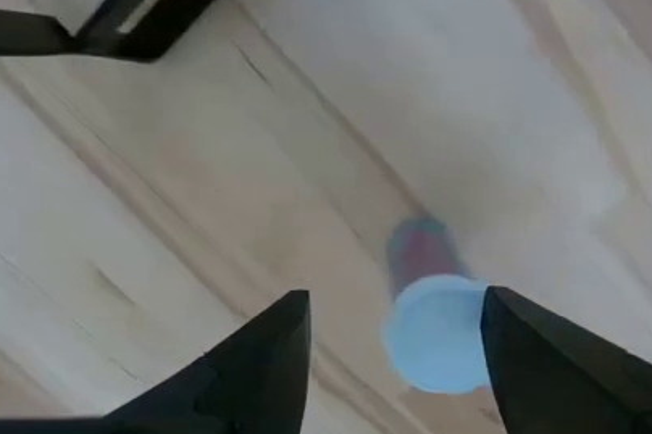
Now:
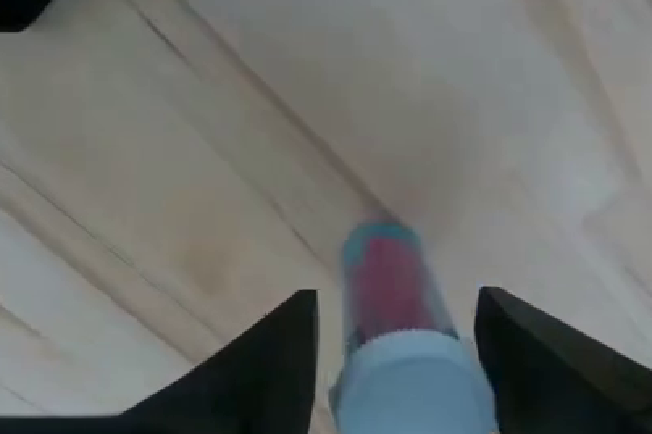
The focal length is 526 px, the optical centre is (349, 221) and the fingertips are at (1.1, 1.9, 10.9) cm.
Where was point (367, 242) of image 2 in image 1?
[409, 235]
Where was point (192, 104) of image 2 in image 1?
[275, 122]
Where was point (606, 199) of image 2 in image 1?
[609, 206]
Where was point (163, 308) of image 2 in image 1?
[235, 284]
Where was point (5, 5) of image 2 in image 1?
[146, 43]
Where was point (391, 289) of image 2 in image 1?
[426, 274]
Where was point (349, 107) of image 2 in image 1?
[399, 126]
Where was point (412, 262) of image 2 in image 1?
[445, 252]
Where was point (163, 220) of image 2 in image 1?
[243, 212]
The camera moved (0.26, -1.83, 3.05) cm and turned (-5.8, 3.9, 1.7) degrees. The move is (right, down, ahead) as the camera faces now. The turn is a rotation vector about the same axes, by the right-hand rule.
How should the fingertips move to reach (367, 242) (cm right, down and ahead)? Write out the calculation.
Match in image 1: (409, 235)
Lens distortion: small
Corrected for the turn = (409, 235) rotated by (5.8, -3.9, -1.7) degrees = (373, 180)
Shift in y = 180 - 242 = -62 px
Pixels from centre = 180 - 221 = -41 px
Depth = (focal length * move down - pixels from centre * move ahead) / shift = (526 * (-1.83) - (-41) * 3.05) / (-62) = (-962.58 - (-125.05)) / (-62) = -837.53 / (-62) = 13.5 cm
Right of the camera = (x - centre x) * depth / focal length = (367 - 349) * 13.5 / 526 = 0.5 cm
Down from the camera = (y - centre y) * depth / focal length = (242 - 221) * 13.5 / 526 = 0.5 cm
From the fingertips = (right, down, depth) - fingertips = (0.5, 0.5, 13.5) - (1.1, 1.9, 10.9) = (-0.6, -1.4, 2.6) cm
Is that point where the fingertips would close? no
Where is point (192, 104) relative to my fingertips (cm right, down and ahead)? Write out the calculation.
Match in image 1: (275, 122)
Lens distortion: small
Corrected for the turn = (275, 122) rotated by (5.8, -3.9, -1.7) degrees = (232, 67)
Shift in x = 232 - 192 = 40 px
Pixels from centre = 232 - 349 = -117 px
Depth = (focal length * move right - pixels from centre * move ahead) / shift = (526 * 0.26 - (-117) * 3.05) / 40 = (136.76 - (-356.85)) / 40 = 493.61 / 40 = 12.3 cm
Right of the camera = (x - centre x) * depth / focal length = (192 - 349) * 12.3 / 526 = -3.7 cm
Down from the camera = (y - centre y) * depth / focal length = (104 - 221) * 12.3 / 526 = -2.7 cm
From the fingertips = (right, down, depth) - fingertips = (-3.7, -2.7, 12.3) - (1.1, 1.9, 10.9) = (-4.8, -4.6, 1.4) cm
Is that point where the fingertips would close? no
